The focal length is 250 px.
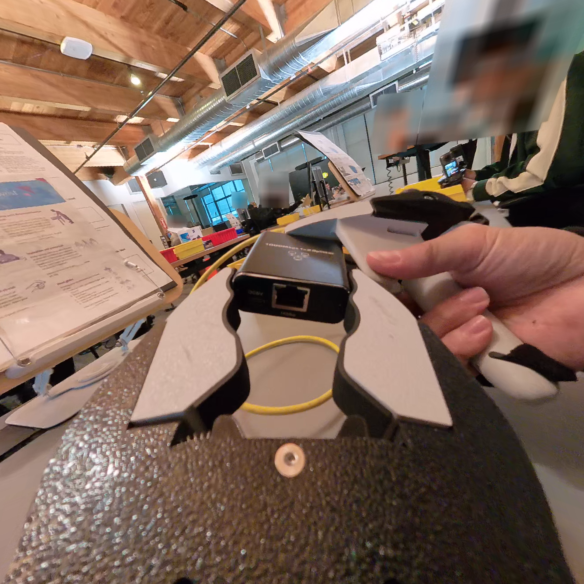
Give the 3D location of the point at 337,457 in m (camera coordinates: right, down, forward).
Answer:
(0.009, 0.033, 0.049)

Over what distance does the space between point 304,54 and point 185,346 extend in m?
4.30

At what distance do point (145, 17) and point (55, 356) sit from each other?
177.22 inches

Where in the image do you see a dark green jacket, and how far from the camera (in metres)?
(556,164), 0.661 metres

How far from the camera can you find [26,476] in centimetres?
26.6

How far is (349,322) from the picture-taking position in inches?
4.07

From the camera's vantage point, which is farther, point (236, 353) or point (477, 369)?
point (477, 369)

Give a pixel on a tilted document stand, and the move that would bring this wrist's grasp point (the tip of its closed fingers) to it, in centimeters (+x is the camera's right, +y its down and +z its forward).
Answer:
[63,252], offset (-36.5, -5.2, 24.8)

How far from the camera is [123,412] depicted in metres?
0.06

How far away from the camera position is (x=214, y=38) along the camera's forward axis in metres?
3.52

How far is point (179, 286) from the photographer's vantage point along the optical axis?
0.50 m

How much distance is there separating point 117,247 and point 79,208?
9.6 cm

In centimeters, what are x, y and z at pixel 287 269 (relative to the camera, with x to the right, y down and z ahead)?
(-0.2, -1.0, 11.3)

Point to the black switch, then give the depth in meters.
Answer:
[297, 262], 0.120 meters

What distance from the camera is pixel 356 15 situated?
2731 mm

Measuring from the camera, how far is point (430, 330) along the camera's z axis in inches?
3.37

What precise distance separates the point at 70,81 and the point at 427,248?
5430mm

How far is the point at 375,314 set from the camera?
9.3 centimetres

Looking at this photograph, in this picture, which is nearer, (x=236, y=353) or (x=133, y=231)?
(x=236, y=353)
